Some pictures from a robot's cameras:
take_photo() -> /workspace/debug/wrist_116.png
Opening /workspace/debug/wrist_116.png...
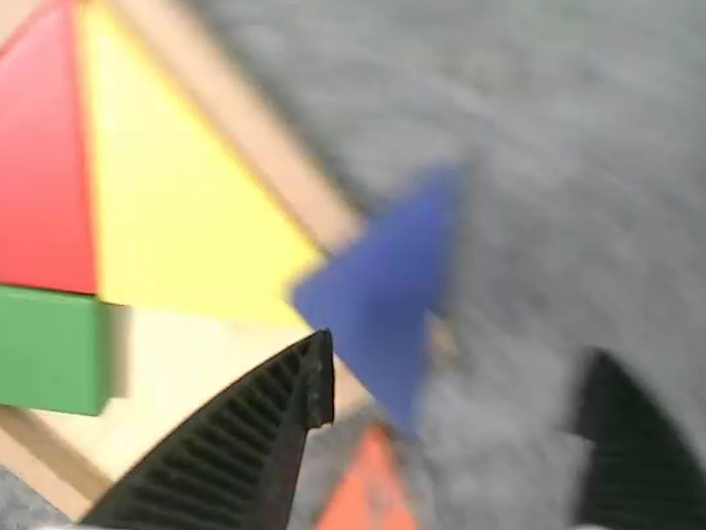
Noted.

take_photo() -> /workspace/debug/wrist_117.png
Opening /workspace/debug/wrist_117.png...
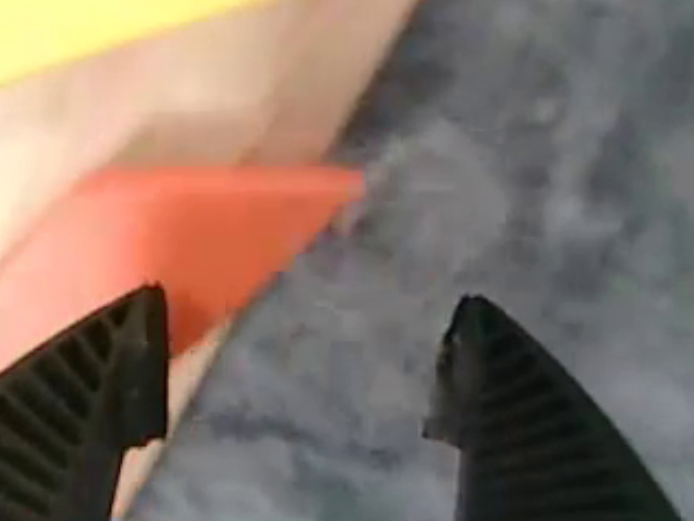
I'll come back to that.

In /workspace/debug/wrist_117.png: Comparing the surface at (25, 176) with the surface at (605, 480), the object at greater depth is the surface at (25, 176).
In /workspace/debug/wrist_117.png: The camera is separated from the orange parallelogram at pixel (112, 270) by 129 millimeters.
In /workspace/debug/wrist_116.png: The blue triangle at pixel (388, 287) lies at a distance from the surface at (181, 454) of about 61 millimeters.
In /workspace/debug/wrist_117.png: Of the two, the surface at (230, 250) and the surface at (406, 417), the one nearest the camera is the surface at (230, 250).
